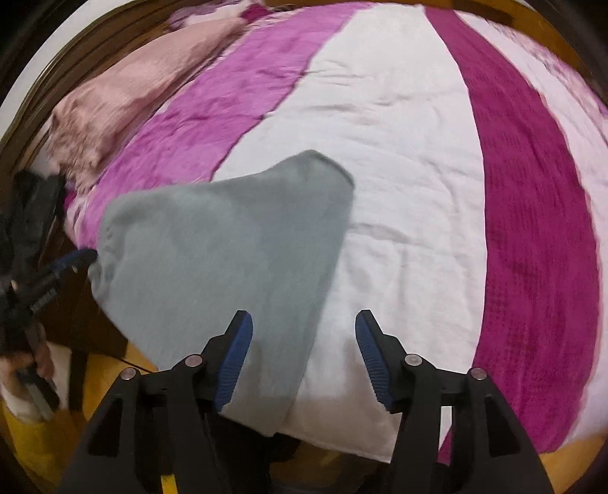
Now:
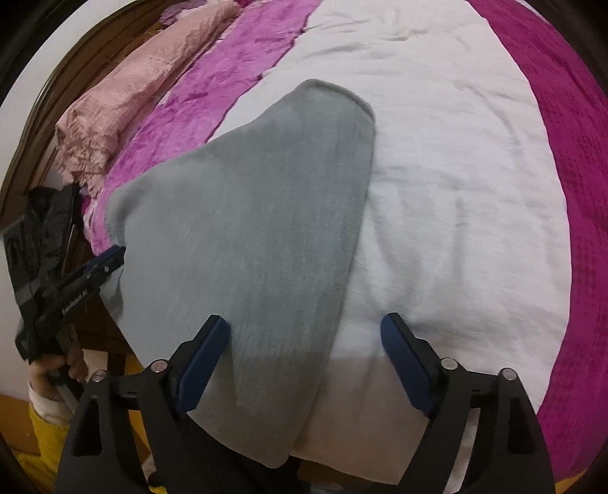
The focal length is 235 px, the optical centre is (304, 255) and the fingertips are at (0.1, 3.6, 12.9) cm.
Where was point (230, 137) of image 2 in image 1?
[244, 182]
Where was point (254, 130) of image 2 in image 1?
[266, 182]
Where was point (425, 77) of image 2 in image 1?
[398, 150]
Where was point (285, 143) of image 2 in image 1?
[291, 198]
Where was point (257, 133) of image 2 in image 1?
[268, 184]
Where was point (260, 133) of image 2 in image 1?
[271, 185]
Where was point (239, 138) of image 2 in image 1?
[253, 185]
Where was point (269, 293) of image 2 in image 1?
[273, 302]
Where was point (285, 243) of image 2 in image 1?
[286, 270]
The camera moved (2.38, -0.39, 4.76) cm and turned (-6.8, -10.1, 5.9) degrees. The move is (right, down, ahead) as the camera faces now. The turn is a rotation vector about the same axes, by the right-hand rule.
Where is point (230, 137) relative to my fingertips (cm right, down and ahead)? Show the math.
In image 1: (244, 182)
Lens distortion: too large to triangulate
Estimated depth ≈ 13.9 cm
Right of the camera ≈ -5.0 cm
Down from the camera ≈ -7.9 cm
From the fingertips = (right, down, depth) − fingertips = (-5.0, -7.9, 13.9) − (0.1, 3.6, 12.9) = (-5.1, -11.5, 1.0) cm
If I closed now, would that point be between the fingertips? no
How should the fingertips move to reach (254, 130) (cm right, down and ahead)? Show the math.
In image 1: (266, 182)
Lens distortion: noticeable, but triangulation still works here
Corrected for the turn = (266, 182) rotated by (6.8, 10.1, -5.9) degrees = (298, 154)
Shift in x = 298 − 254 = 44 px
Pixels from centre = 298 − 304 = -6 px
Depth = (focal length × move right − pixels from centre × move ahead) ÷ shift = (235 × 2.38 − (-6) × 4.76) ÷ 44 = (559.3 − (-28.56)) ÷ 44 = 587.86 ÷ 44 = 13.4 cm
Right of the camera ≈ -3.2 cm
Down from the camera ≈ -8.0 cm
From the fingertips = (right, down, depth) − fingertips = (-3.2, -8.0, 13.4) − (0.1, 3.6, 12.9) = (-3.3, -11.6, 0.5) cm
If I closed now, would that point be between the fingertips? no
